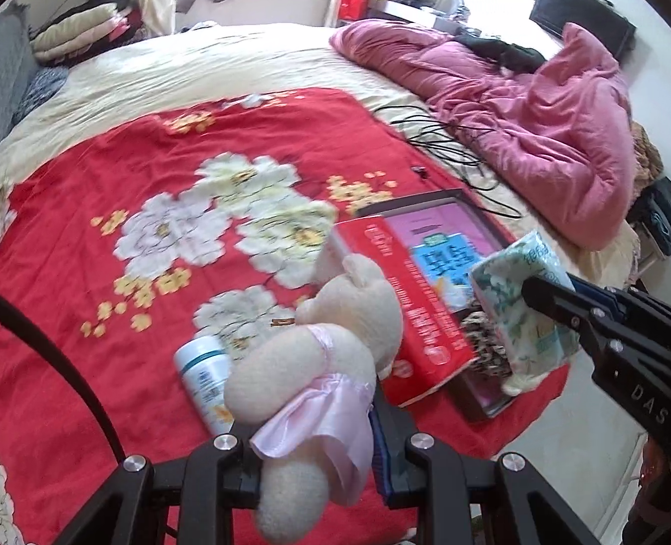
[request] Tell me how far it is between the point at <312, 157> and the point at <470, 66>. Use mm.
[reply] around 729 millimeters
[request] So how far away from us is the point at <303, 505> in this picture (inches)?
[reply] around 2.5 inches
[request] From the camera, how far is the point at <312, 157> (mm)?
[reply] around 506 millimeters
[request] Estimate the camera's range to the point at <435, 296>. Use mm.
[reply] around 282 millimeters
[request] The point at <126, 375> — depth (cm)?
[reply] around 24.9 centimeters
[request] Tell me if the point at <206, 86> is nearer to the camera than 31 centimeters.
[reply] no
